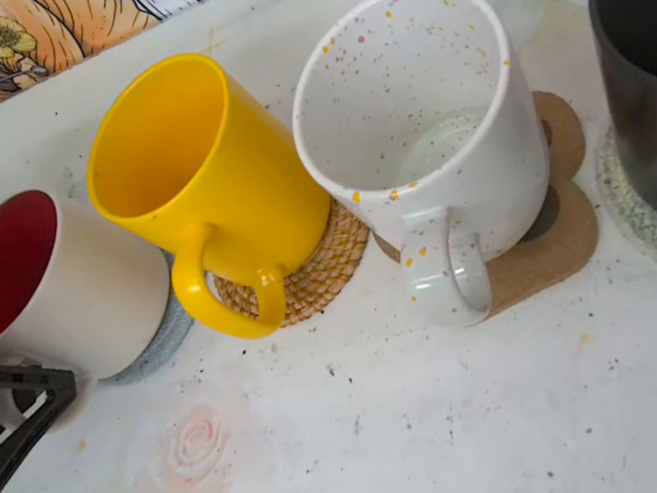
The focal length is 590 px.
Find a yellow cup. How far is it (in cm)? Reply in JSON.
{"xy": [177, 121], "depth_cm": 30.4}
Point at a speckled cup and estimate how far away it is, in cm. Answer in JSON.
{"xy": [416, 129], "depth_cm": 30.7}
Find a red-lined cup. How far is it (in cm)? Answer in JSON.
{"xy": [54, 286], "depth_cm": 29.0}
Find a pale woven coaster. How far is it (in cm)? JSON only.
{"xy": [317, 282], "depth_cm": 32.2}
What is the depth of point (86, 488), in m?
0.339
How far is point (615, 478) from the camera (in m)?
0.231
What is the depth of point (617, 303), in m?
0.256
